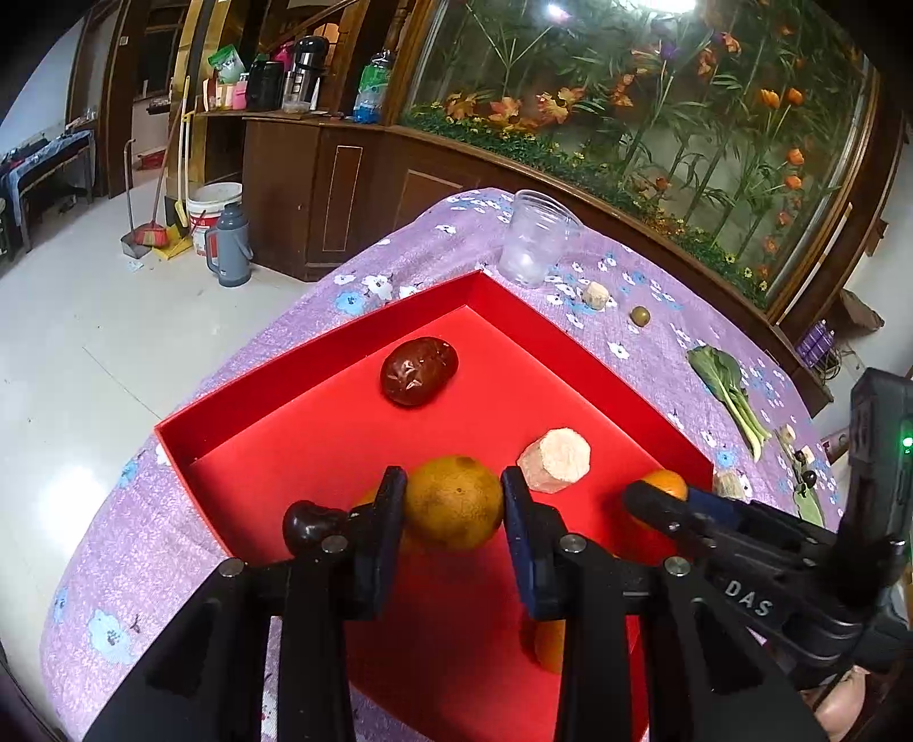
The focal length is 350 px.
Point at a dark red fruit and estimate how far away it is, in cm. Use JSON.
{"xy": [418, 371], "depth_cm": 17.8}
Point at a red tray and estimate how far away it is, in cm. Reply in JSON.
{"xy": [320, 366], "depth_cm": 17.1}
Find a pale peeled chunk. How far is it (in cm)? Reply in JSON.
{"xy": [555, 461], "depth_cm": 17.4}
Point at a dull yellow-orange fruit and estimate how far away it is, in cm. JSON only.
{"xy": [454, 503], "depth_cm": 10.3}
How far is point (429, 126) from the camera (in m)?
1.058
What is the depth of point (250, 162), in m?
1.078
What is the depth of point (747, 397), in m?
0.354
